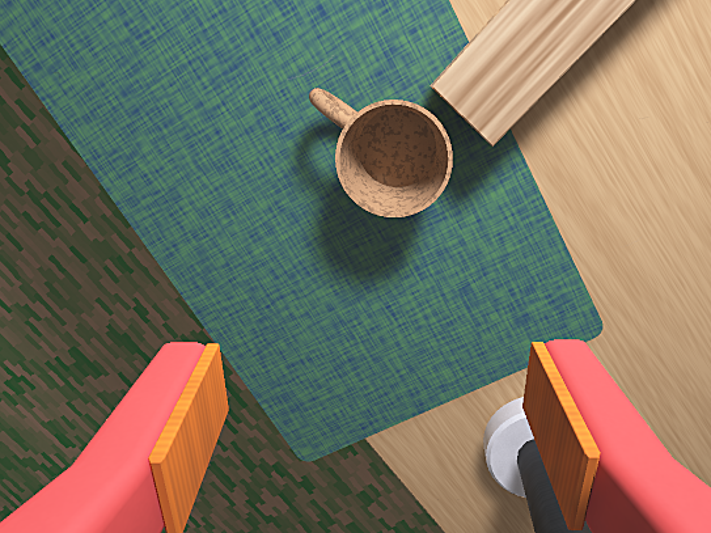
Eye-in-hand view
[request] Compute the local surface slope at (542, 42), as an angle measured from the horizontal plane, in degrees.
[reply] 0
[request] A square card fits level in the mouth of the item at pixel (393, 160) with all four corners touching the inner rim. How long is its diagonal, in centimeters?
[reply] 6.6
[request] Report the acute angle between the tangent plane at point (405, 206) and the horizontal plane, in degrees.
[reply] 84
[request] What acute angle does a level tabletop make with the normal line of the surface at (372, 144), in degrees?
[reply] 90
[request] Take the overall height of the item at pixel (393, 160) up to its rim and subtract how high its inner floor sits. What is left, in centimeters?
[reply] 5.5
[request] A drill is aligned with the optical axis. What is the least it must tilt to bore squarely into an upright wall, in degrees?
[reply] 69
